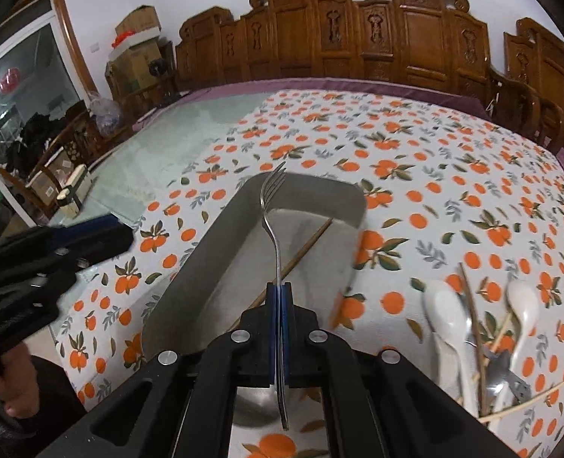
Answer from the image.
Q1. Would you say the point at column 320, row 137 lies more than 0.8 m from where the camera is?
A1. nope

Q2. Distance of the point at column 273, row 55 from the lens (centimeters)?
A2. 109.0

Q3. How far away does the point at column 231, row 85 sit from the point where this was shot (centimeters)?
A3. 129.3

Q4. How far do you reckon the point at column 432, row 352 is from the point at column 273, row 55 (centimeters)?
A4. 148.6

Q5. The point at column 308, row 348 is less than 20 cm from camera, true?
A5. yep

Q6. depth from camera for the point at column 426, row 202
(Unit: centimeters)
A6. 24.0

